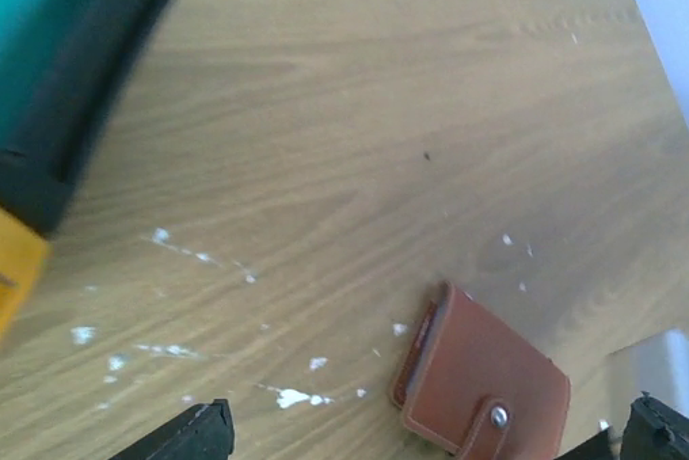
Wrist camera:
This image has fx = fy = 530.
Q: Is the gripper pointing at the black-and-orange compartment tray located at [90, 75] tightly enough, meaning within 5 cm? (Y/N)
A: N.
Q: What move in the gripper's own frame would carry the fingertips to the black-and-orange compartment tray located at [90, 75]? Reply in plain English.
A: Shift 11.0 cm to the left, 4.7 cm up and 11.0 cm forward.
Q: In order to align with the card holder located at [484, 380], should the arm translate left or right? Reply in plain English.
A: For the card holder located at [484, 380], it's right.
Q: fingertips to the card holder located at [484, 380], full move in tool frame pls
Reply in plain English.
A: Measured from the fingertips in the gripper frame, the card holder located at [484, 380] lies 3.3 cm to the right, 11.4 cm down and 15.0 cm forward.
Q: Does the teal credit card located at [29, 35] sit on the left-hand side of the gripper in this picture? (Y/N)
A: Y.
